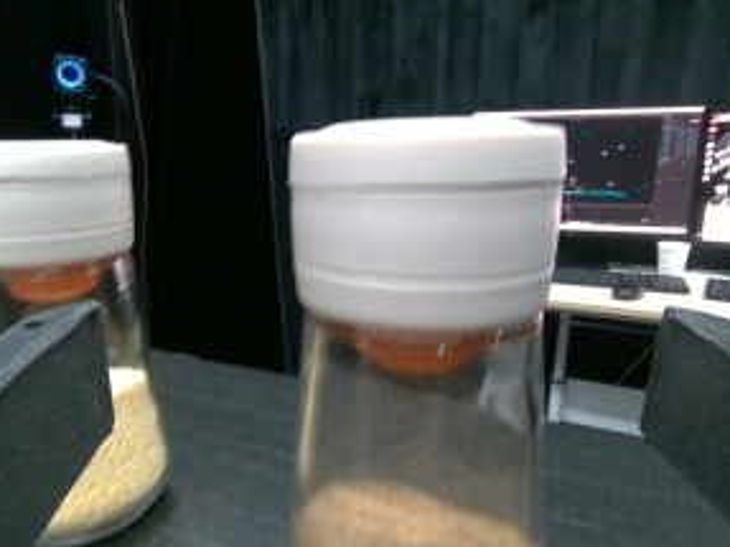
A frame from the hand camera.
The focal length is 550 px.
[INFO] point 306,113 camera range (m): 2.5
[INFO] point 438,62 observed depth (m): 2.3
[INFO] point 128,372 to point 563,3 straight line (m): 2.3
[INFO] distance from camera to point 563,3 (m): 2.1
